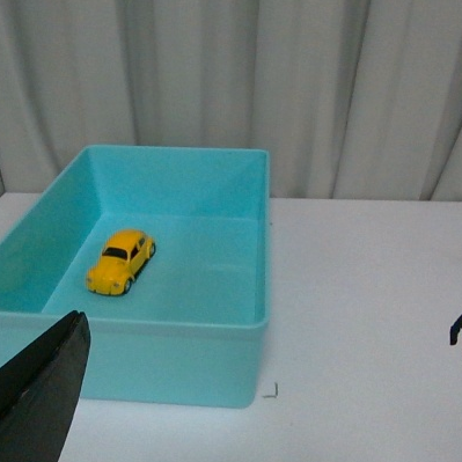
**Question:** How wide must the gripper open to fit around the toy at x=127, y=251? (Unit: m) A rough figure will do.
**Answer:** 0.04

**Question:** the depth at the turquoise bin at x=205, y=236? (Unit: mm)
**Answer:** 602

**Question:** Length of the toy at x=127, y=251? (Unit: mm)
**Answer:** 87

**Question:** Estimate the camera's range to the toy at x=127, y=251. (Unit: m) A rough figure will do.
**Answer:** 0.50

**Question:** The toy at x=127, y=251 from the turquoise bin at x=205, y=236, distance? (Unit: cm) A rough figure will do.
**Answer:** 13

